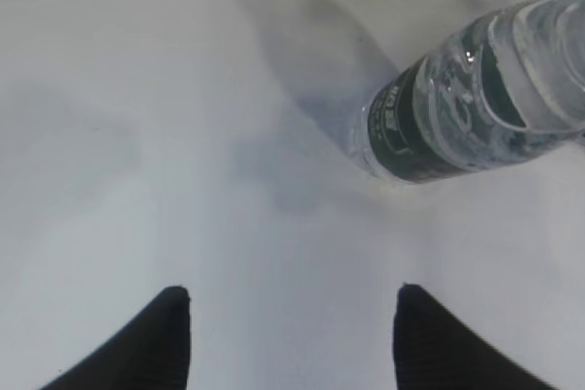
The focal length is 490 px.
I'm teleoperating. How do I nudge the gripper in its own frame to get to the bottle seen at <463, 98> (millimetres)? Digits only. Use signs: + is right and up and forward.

63, 40, 81

